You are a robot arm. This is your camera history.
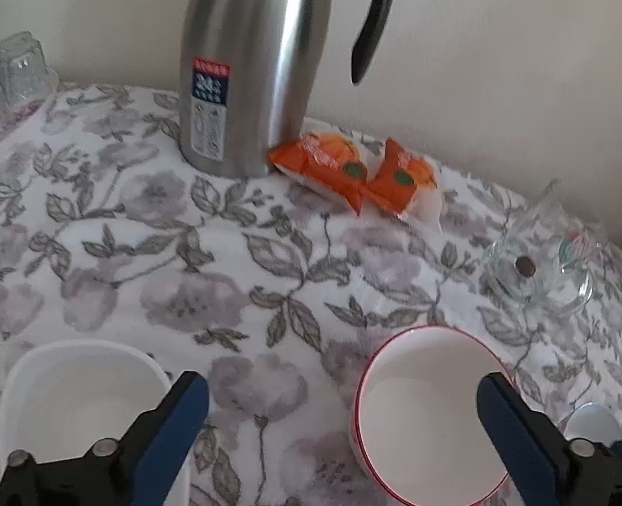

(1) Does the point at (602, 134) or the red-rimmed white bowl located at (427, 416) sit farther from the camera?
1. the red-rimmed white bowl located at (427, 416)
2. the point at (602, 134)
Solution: 2
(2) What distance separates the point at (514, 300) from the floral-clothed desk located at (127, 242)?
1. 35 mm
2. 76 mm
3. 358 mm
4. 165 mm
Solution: 3
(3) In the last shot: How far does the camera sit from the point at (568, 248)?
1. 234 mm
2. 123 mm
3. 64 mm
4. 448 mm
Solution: 1
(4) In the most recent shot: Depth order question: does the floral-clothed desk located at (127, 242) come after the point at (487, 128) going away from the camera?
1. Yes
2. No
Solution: 2
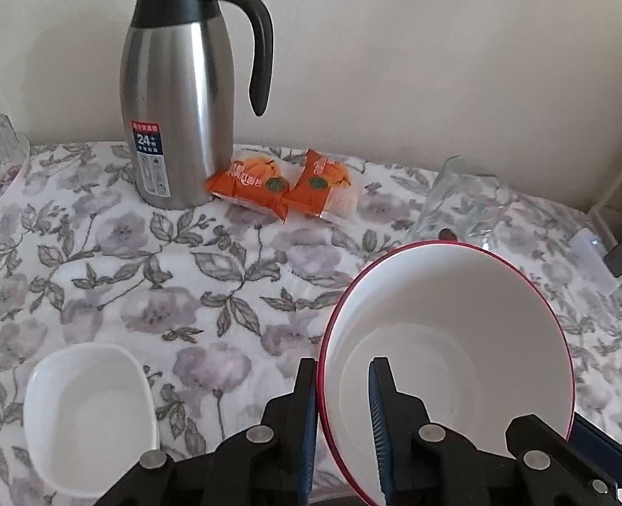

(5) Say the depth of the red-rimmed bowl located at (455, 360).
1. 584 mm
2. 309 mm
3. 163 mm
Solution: 3
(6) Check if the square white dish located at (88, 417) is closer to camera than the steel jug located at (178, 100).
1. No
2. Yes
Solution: 2
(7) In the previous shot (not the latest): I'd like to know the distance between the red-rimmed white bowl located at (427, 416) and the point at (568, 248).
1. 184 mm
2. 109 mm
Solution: 1
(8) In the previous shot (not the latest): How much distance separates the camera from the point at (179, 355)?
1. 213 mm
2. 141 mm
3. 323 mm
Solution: 1
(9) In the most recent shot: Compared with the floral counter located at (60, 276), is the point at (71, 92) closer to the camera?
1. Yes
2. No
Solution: 2
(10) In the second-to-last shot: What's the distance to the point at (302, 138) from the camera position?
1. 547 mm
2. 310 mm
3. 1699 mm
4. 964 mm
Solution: 2
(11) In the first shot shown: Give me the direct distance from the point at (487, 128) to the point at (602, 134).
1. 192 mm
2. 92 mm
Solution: 1
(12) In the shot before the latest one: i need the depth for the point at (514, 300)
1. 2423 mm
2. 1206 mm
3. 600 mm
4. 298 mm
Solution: 4
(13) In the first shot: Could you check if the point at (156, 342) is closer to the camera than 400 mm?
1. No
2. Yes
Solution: 2
